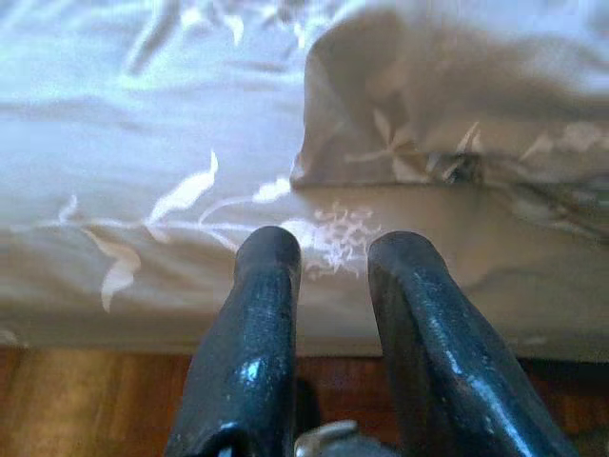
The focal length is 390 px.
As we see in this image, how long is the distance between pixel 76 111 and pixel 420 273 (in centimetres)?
32.9

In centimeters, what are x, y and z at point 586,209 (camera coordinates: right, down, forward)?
(19.1, -1.5, 25.5)

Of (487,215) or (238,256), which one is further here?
(487,215)

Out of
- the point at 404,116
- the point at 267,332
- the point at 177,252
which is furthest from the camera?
the point at 177,252

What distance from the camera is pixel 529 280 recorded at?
0.951 feet

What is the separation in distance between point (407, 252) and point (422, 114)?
183 mm

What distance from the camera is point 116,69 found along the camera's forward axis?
0.320m

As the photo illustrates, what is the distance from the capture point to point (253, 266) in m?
0.078

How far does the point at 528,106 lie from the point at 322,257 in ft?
0.527

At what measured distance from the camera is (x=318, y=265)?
0.283 meters

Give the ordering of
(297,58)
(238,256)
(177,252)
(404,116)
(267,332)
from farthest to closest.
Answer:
(297,58) > (177,252) > (404,116) > (238,256) > (267,332)

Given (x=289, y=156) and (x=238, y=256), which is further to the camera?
(x=289, y=156)

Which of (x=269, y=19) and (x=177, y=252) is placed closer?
(x=177, y=252)

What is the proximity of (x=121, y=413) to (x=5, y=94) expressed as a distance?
541mm

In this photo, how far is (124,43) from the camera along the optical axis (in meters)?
0.327

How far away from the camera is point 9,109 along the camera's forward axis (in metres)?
0.305

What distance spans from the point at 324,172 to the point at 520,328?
0.205 m

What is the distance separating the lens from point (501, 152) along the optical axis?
229 mm

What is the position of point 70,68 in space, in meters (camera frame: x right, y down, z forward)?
(-0.198, -0.138, 0.318)

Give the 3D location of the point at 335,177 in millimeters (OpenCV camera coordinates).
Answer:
(22, -40, 283)

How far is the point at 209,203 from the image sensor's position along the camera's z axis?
28.6 cm

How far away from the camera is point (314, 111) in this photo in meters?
0.260

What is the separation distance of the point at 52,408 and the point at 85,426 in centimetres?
6.4
